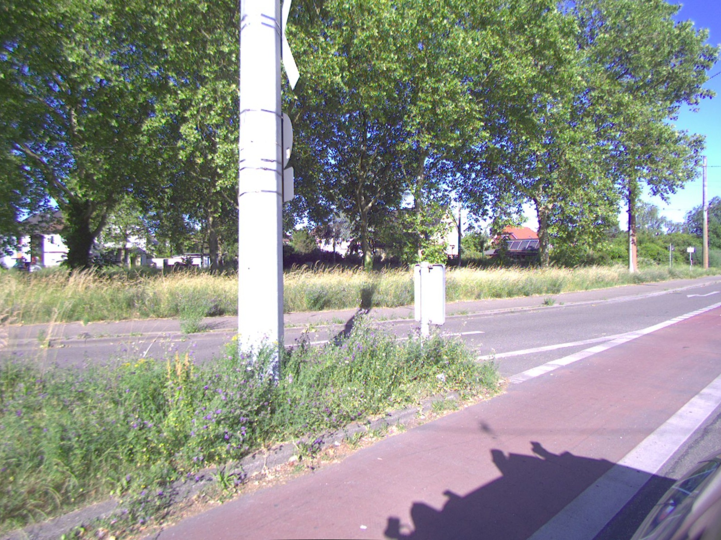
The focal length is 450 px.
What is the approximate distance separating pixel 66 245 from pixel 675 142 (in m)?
32.1

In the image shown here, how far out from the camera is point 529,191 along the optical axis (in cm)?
3085

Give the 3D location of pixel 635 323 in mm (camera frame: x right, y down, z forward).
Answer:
(6704, 1270, 11525)

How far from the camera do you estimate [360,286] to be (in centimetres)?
1494

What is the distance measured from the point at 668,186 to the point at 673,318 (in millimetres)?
19616

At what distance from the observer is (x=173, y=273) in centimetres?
1250

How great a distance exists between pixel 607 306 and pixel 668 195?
55.6 ft

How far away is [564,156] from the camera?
25.1 m

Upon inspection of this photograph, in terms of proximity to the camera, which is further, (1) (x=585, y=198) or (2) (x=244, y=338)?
(1) (x=585, y=198)

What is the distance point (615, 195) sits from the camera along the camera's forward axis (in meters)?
23.9

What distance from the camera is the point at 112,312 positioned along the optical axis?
11031mm

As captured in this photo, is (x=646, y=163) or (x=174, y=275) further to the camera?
(x=646, y=163)

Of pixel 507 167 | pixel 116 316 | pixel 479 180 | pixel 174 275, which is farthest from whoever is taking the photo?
pixel 479 180

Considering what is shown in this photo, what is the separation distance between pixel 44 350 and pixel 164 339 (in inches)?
86.7

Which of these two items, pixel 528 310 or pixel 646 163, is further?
pixel 646 163

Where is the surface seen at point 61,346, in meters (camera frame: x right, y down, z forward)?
(-5.81, 1.44, 8.30)

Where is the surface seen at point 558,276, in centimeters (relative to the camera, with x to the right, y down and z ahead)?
(870, 30, 2057)

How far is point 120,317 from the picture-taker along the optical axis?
433 inches

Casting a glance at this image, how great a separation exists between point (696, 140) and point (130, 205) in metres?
49.4

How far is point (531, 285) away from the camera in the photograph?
18.7 metres

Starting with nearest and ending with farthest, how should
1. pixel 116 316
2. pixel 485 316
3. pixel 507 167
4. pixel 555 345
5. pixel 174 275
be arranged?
1. pixel 555 345
2. pixel 116 316
3. pixel 174 275
4. pixel 485 316
5. pixel 507 167

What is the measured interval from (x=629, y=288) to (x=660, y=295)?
2647 mm

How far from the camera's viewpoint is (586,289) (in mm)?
21853
